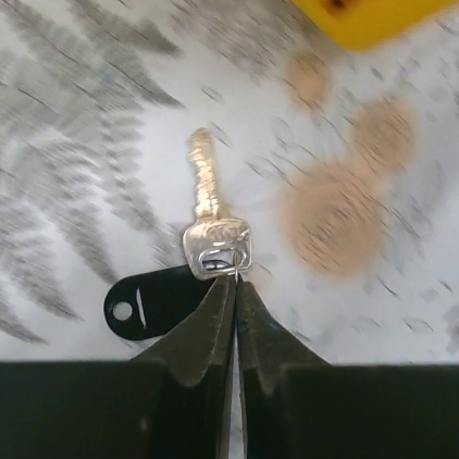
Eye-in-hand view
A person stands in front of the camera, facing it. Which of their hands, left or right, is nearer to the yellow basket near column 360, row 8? Left
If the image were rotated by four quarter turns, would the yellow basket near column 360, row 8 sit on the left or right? Right
